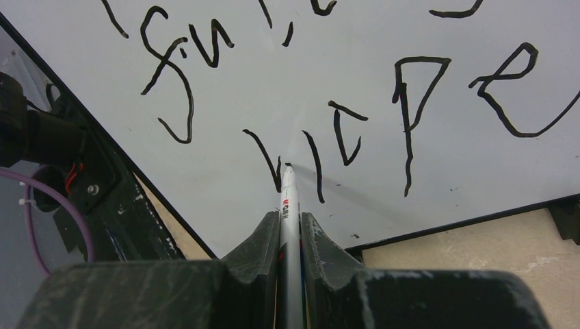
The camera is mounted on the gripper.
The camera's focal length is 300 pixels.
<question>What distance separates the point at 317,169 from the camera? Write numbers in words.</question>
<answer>one hundred ninety-four millimetres</answer>
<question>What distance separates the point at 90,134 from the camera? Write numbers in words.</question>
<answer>three hundred ninety-seven millimetres</answer>
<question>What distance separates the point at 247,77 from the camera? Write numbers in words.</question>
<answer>one hundred sixty-two millimetres</answer>
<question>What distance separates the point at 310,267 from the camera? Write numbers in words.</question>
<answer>eighty-two millimetres</answer>
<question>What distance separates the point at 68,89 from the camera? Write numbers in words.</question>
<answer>one hundred seventy-five millimetres</answer>
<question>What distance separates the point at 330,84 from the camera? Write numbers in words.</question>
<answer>one hundred sixty-one millimetres</answer>
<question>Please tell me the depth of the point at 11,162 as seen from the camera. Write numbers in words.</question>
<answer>three hundred nineteen millimetres</answer>
